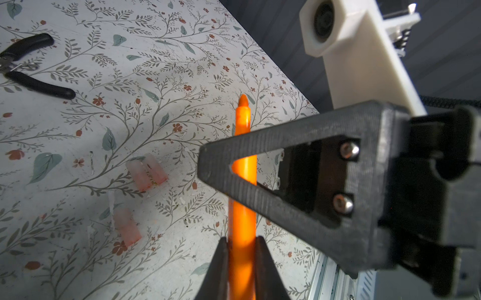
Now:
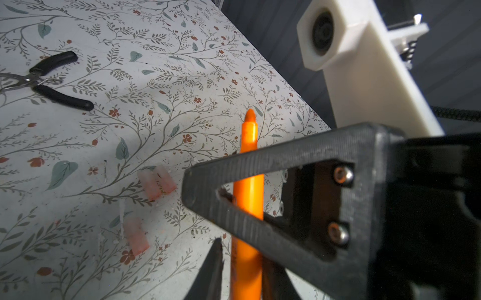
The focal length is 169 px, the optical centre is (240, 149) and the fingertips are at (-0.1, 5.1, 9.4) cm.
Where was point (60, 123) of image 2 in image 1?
[39, 113]
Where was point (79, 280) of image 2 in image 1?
[70, 272]
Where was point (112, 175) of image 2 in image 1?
[99, 167]
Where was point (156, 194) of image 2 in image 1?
[146, 185]
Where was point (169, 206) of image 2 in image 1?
[161, 197]
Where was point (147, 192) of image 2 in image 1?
[138, 183]
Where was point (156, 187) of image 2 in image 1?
[146, 178]
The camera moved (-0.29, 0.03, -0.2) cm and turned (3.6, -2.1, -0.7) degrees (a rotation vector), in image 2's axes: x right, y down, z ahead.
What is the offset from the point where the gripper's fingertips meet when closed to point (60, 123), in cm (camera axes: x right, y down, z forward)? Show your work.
In image 1: (39, 113)
Lens distortion: small
Without the rotation = (39, 113) rotated by (-3.6, 2.1, 0.7) degrees = (56, 123)
Disparity in x = 56 - 60 = -4 px, too small to triangulate
Depth by eye ~ 20.9 cm
Right of the camera = (x - centre x) * depth / focal length = (60 - 240) * 20.9 / 169 = -22.3 cm
Down from the camera = (y - centre y) * depth / focal length = (123 - 149) * 20.9 / 169 = -3.2 cm
Offset = (right, down, depth) - fingertips = (-22.3, -3.2, 20.9) - (-0.1, 5.1, 9.4) = (-22.2, -8.3, 11.5) cm
Would closing now pinch that exact spot? no
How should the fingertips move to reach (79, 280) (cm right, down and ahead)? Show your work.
In image 1: (70, 272)
Lens distortion: small
Without the rotation = (70, 272) rotated by (-3.6, 2.1, 0.7) degrees = (73, 282)
Disparity in x = 73 - 79 = -6 px, too small to triangulate
Depth by eye ~ 15.7 cm
Right of the camera ~ -15.1 cm
Down from the camera ~ 11.4 cm
Offset = (right, down, depth) - fingertips = (-15.1, 11.4, 15.7) - (-0.1, 5.1, 9.4) = (-15.0, 6.3, 6.3) cm
Would closing now pinch that exact spot? no
